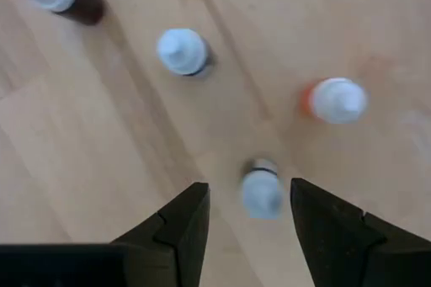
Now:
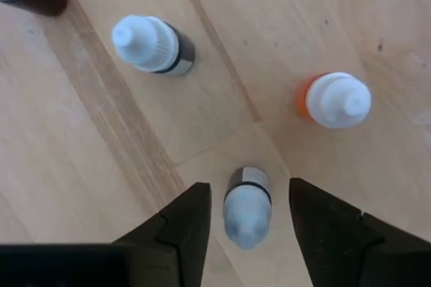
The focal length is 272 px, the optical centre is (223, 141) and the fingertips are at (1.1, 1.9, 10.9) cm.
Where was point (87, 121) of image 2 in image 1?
[115, 117]
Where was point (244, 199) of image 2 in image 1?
[259, 182]
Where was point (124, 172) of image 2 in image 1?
[147, 164]
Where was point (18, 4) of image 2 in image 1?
[65, 15]
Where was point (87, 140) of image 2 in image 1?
[115, 134]
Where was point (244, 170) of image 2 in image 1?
[256, 160]
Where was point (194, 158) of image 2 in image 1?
[211, 151]
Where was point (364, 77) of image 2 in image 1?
[359, 82]
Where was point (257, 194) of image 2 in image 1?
[270, 178]
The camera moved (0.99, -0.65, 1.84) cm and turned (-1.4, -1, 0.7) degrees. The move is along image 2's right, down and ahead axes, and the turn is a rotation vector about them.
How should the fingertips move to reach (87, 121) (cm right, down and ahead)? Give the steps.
Same point in image 1: (115, 117)
Lens distortion: small
Without the rotation = (115, 117) rotated by (1.4, 1, -0.7) degrees = (120, 112)
Parallax in x = 120 - 87 = 33 px
Pixels from centre = 120 - 223 = -103 px
Depth = (focal length * move right - pixels from centre * move ahead) / parallax = (272 * 0.99 - (-103) * 1.84) / 33 = (269.28 - (-189.52)) / 33 = 458.8 / 33 = 13.9 cm
Right of the camera = (x - centre x) * depth / focal length = (87 - 223) * 13.9 / 272 = -7.0 cm
Down from the camera = (y - centre y) * depth / focal length = (121 - 141) * 13.9 / 272 = -1.0 cm
Offset = (right, down, depth) - fingertips = (-7.0, -1.0, 13.9) - (1.1, 1.9, 10.9) = (-8.1, -2.9, 3.0) cm
Between the fingers? no
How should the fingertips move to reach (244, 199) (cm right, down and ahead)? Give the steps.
Same point in image 1: (259, 182)
Lens distortion: small
Without the rotation = (259, 182) rotated by (1.4, 1, -0.7) degrees = (264, 175)
Parallax in y = 175 - 199 = -24 px
Pixels from centre = 175 - 141 = 34 px
Depth = (focal length * move down - pixels from centre * move ahead) / parallax = (272 * (-0.65) - 34 * 1.84) / (-24) = (-176.8 - 62.56) / (-24) = -239.36 / (-24) = 10.0 cm
Right of the camera = (x - centre x) * depth / focal length = (244 - 223) * 10.0 / 272 = 0.8 cm
Down from the camera = (y - centre y) * depth / focal length = (199 - 141) * 10.0 / 272 = 2.1 cm
Offset = (right, down, depth) - fingertips = (0.8, 2.1, 10.0) - (1.1, 1.9, 10.9) = (-0.3, 0.2, -0.9) cm
Between the fingers? yes
